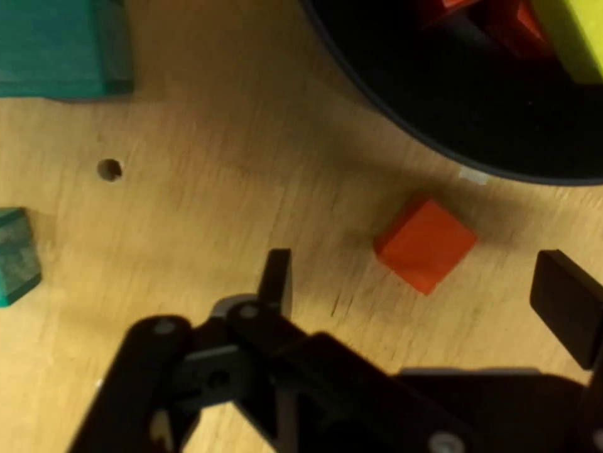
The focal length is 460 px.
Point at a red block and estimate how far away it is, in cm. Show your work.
Position in the image: (426, 249)
Edges: (396, 274), (450, 212)
Size in pixels = sqrt((450 - 396)^2 + (274 - 212)^2) = 82 px
Physical size ≈ 3.3 cm
Distance from the camera = focal length * physical size / size in pixels = 460 * 3.3 / 82 = 18.5 cm
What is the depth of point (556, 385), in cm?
9.2
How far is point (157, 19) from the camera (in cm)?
17.1
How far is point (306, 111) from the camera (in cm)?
18.4
